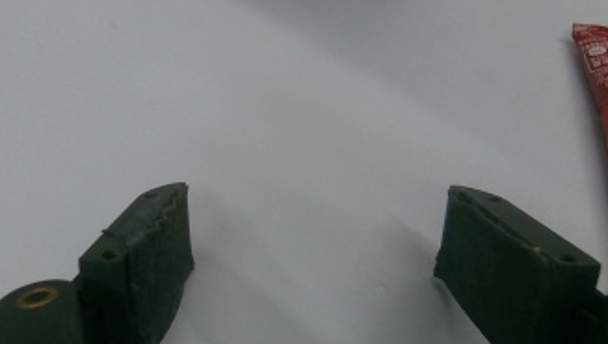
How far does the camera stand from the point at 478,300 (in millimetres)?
79

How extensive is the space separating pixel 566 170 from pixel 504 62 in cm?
4.7

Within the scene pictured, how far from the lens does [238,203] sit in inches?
4.48

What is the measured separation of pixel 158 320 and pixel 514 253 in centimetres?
6.3

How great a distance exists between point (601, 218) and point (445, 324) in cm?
6.0

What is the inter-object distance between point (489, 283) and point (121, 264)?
0.07 m

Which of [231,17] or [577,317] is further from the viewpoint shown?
[231,17]

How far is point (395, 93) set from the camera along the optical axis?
141 mm

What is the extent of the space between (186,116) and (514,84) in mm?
114

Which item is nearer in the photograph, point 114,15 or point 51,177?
point 51,177

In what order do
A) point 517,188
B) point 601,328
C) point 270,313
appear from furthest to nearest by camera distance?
point 517,188 > point 270,313 > point 601,328

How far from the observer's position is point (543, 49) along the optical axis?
0.524 ft

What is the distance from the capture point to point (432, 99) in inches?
5.55

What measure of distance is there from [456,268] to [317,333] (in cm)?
3.7

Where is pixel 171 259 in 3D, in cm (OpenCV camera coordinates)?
(-2.6, 1.7, 7.7)

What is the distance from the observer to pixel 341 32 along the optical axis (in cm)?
15.4

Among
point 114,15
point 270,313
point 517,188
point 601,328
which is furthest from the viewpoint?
point 114,15

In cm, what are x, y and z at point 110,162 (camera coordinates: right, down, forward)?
(-5.8, -0.3, 11.7)

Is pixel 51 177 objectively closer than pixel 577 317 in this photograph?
No

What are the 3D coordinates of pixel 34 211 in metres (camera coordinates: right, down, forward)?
(-0.075, 0.011, 0.107)

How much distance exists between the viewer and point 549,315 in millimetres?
65

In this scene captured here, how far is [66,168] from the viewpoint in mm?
115

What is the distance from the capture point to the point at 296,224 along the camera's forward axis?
0.369 feet
